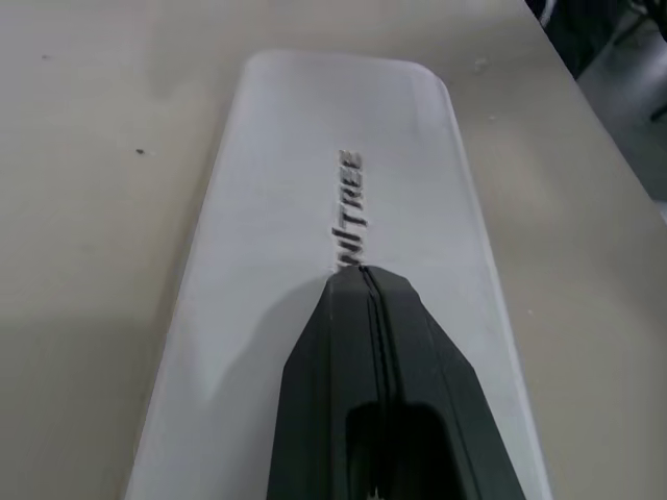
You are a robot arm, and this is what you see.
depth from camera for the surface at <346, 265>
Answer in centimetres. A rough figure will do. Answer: 10 centimetres
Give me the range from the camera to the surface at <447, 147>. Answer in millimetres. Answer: 135 millimetres
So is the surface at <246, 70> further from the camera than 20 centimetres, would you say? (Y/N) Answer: N
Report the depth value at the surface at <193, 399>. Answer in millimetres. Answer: 82 millimetres
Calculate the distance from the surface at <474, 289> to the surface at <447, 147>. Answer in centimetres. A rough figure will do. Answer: 5 centimetres
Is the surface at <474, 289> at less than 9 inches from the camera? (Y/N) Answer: Y
